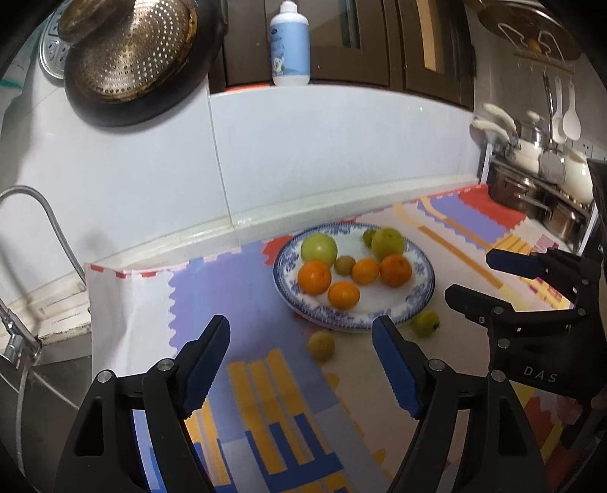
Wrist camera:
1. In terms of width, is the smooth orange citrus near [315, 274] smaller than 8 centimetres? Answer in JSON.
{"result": true}
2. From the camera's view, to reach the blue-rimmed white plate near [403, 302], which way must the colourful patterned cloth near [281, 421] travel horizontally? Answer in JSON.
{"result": "right"}
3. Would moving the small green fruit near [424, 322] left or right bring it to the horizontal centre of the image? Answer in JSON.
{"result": "left"}
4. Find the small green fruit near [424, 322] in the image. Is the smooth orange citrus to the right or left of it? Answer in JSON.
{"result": "left"}
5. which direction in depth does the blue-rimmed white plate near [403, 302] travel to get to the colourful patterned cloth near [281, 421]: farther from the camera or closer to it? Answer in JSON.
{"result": "closer"}
